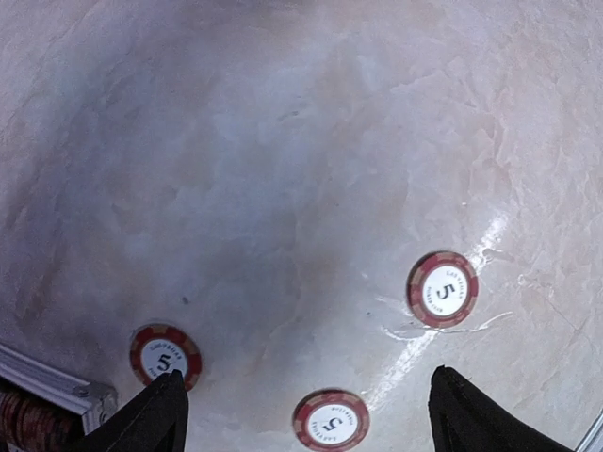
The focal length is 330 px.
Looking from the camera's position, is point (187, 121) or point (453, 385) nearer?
point (453, 385)

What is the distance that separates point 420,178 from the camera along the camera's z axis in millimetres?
162

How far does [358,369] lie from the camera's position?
15.7 centimetres

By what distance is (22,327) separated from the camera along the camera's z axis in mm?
154

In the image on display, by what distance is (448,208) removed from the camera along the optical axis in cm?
16.2

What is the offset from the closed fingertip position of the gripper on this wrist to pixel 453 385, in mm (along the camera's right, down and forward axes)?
(41, -7, -15)

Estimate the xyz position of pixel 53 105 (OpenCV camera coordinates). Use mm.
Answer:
(-159, -77, 161)

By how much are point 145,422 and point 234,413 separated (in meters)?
0.099

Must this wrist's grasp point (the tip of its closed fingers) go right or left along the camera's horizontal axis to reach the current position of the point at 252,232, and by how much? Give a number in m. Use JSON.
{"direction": "left", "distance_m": 0.026}

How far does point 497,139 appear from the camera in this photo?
0.541ft

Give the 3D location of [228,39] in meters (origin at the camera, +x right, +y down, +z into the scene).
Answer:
(-0.042, -0.106, 0.164)

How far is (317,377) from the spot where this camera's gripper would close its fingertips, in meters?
0.067

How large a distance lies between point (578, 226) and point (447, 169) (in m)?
0.105

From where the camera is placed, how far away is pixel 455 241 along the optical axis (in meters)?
0.161

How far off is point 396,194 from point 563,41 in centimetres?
19.9

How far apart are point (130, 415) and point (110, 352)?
11.2cm

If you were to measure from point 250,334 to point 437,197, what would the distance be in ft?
0.385

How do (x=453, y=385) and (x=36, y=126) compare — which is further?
(x=36, y=126)

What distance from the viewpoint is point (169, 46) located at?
164 millimetres

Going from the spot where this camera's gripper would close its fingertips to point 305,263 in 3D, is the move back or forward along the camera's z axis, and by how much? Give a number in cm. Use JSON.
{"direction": "forward", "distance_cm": 6.5}

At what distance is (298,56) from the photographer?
0.165 metres

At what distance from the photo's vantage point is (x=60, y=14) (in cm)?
16.4

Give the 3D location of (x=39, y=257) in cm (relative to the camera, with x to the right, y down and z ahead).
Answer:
(-15.9, 1.9, 15.6)

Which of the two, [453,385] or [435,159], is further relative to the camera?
[435,159]

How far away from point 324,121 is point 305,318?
0.322ft
